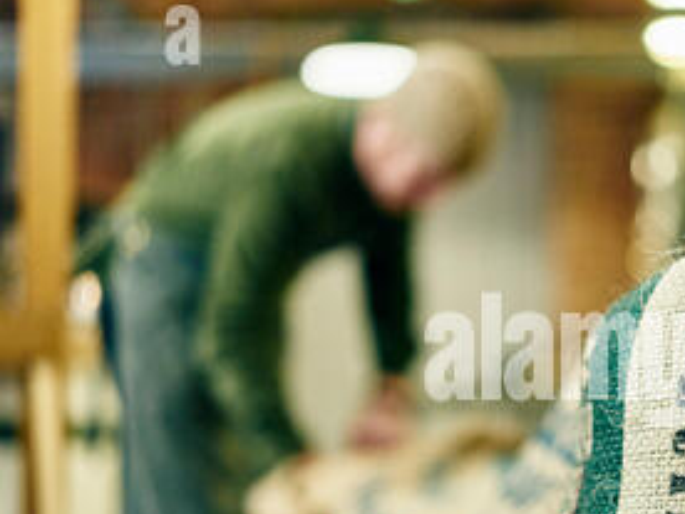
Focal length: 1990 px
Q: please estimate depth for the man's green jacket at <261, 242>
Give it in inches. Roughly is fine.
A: About 141 in.
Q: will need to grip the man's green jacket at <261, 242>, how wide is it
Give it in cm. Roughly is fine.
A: I'd say 61 cm.
